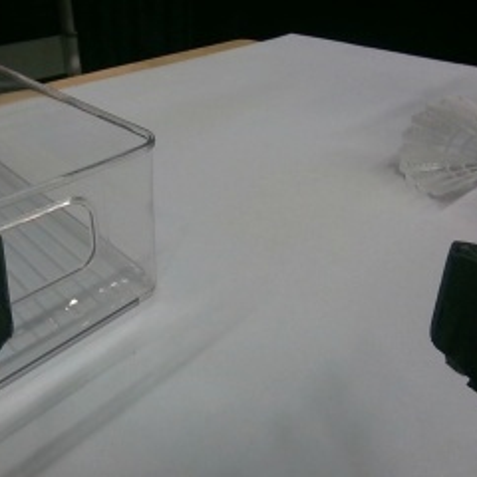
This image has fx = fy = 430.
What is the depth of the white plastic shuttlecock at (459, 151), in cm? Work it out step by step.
Actual span ≈ 5.9 cm
Edge pixels: (442, 101), (471, 185)
Span in pixels = sqrt((471 - 442)^2 + (185 - 101)^2) = 89 px
Distance from the camera = focal length * actual span / span in pixels = 430 * 5.9 / 89 = 28.5 cm
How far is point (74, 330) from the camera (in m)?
0.185
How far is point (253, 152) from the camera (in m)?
0.335
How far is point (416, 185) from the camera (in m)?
0.294
